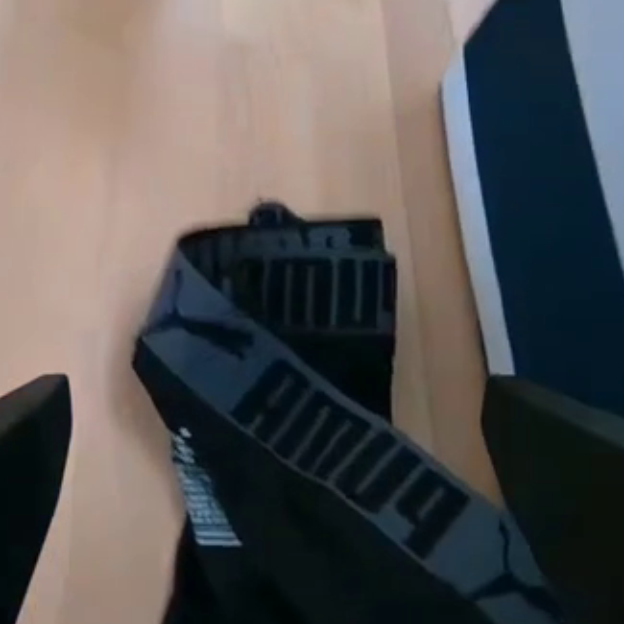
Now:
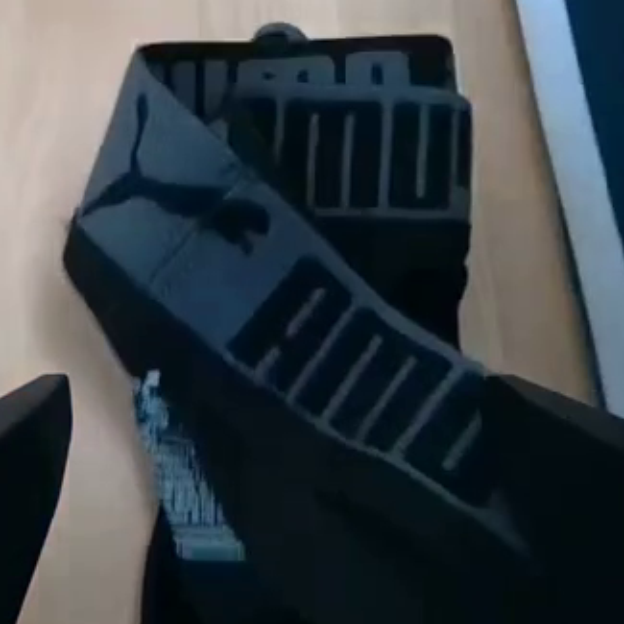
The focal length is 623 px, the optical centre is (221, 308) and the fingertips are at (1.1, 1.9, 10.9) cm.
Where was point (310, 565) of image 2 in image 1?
[279, 553]
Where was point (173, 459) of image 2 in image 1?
[196, 483]
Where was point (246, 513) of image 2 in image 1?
[240, 517]
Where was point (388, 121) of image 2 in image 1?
[336, 272]
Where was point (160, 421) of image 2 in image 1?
[188, 458]
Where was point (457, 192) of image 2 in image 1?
[383, 316]
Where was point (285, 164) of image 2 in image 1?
[269, 301]
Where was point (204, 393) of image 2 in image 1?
[216, 442]
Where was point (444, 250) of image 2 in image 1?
[375, 353]
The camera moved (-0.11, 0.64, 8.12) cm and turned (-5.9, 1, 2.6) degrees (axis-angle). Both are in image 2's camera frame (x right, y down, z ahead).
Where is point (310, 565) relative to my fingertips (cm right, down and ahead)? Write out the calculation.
In image 1: (279, 553)
Lens distortion: small
With the camera's turn undone = (279, 553) rotated by (5.9, -1, -2.6) degrees = (276, 479)
Disparity in y = 479 - 565 = -86 px
Pixels from centre = 479 - 308 = 171 px
Depth = (focal length * move down - pixels from centre * move ahead) / disparity = (623 * 0.64 - 171 * 8.12) / (-86) = (398.72 - 1388.52) / (-86) = -989.8 / (-86) = 11.5 cm
Right of the camera = (x - centre x) * depth / focal length = (310 - 221) * 11.5 / 623 = 1.6 cm
Down from the camera = (y - centre y) * depth / focal length = (565 - 308) * 11.5 / 623 = 4.7 cm
Offset = (right, down, depth) - fingertips = (1.6, 4.7, 11.5) - (1.1, 1.9, 10.9) = (0.5, 2.8, 0.6) cm
Would closing now pinch that exact spot? no
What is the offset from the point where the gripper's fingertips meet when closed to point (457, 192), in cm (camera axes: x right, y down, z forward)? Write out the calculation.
In image 1: (383, 316)
Lens distortion: small
With the camera's turn undone = (383, 316) rotated by (5.9, -1, -2.6) degrees = (371, 245)
Disparity in x = 371 - 457 = -86 px
Pixels from centre = 371 - 221 = 150 px
Depth = (focal length * move right - pixels from centre * move ahead) / disparity = (623 * (-0.11) - 150 * 8.12) / (-86) = (-68.53 - 1218) / (-86) = -1286.53 / (-86) = 15.0 cm
Right of the camera = (x - centre x) * depth / focal length = (457 - 221) * 15.0 / 623 = 5.7 cm
Down from the camera = (y - centre y) * depth / focal length = (192 - 308) * 15.0 / 623 = -2.8 cm
Offset = (right, down, depth) - fingertips = (5.7, -2.8, 15.0) - (1.1, 1.9, 10.9) = (4.6, -4.7, 4.1) cm
Would closing now pinch that exact spot? no
